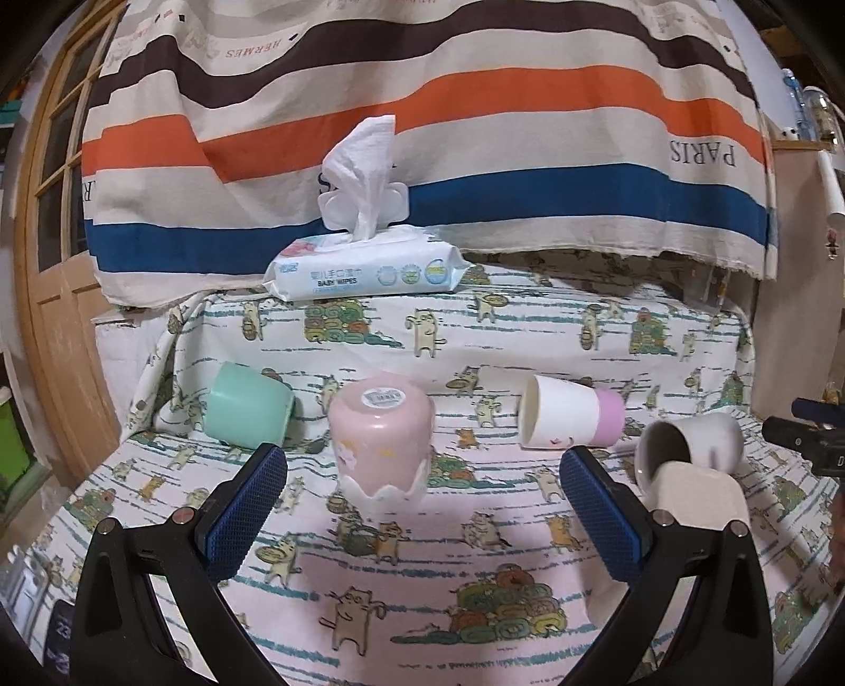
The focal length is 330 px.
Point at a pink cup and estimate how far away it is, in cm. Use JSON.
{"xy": [379, 418], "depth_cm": 22.9}
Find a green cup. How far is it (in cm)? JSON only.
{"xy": [247, 406], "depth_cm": 30.5}
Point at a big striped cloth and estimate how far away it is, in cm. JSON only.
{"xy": [606, 124], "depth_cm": 26.8}
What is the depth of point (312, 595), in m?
0.17
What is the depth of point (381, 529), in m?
0.23
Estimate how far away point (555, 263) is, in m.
0.48
